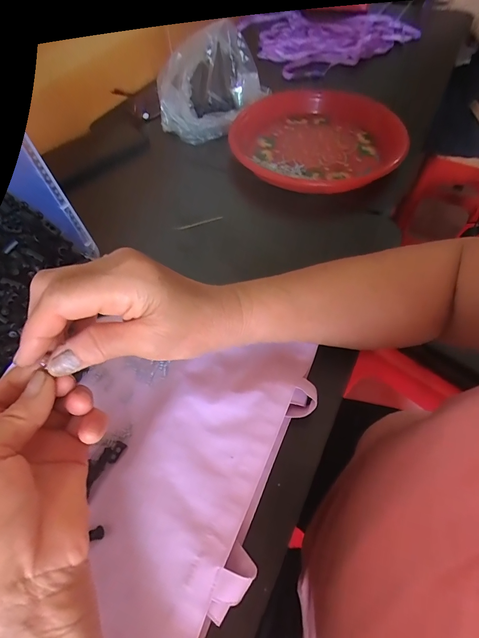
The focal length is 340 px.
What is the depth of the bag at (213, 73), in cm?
47.7
